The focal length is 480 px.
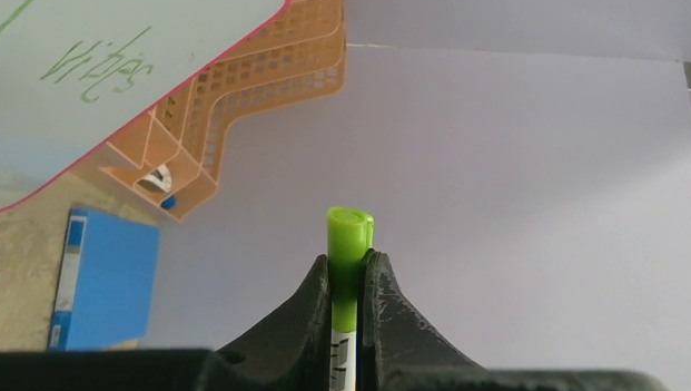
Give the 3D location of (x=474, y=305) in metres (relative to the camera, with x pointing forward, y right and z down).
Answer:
(0.746, 0.205, 0.174)

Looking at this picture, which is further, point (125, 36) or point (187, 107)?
point (187, 107)

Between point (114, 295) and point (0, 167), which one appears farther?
point (114, 295)

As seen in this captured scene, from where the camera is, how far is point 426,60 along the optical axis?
33.82 inches

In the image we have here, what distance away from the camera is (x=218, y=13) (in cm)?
30.9

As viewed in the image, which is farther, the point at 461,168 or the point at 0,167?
the point at 461,168

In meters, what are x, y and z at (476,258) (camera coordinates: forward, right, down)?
(0.763, 0.214, 0.103)

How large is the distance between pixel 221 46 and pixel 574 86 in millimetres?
687

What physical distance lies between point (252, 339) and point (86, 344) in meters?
0.577

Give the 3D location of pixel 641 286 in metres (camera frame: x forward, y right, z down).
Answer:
(0.733, 0.477, 0.147)

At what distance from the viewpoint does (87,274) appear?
0.563 meters

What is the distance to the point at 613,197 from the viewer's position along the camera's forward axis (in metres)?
0.772

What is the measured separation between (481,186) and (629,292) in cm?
28.9

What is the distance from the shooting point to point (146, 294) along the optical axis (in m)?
0.734

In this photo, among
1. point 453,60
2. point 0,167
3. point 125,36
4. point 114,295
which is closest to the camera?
point 125,36

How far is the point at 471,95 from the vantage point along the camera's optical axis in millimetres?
836

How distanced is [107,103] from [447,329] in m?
0.583

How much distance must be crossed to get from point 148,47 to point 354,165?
0.546 m

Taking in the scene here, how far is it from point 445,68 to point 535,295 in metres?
0.423

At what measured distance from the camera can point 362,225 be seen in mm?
134

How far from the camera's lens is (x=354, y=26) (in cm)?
80.3

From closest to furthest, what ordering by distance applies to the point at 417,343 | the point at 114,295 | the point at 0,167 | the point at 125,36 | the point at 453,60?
1. the point at 417,343
2. the point at 125,36
3. the point at 0,167
4. the point at 114,295
5. the point at 453,60

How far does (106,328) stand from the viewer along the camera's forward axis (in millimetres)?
615
